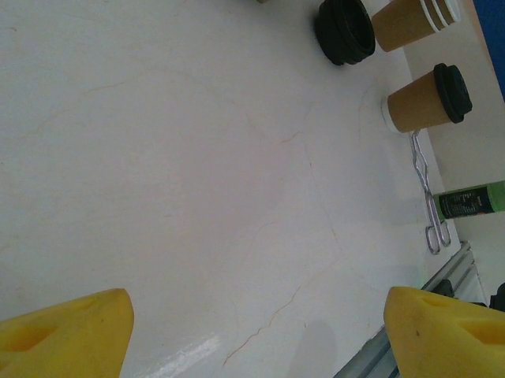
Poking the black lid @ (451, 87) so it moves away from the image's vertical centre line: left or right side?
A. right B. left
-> B
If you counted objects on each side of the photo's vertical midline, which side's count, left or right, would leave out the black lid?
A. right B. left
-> B
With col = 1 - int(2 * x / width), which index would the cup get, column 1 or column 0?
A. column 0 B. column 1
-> A
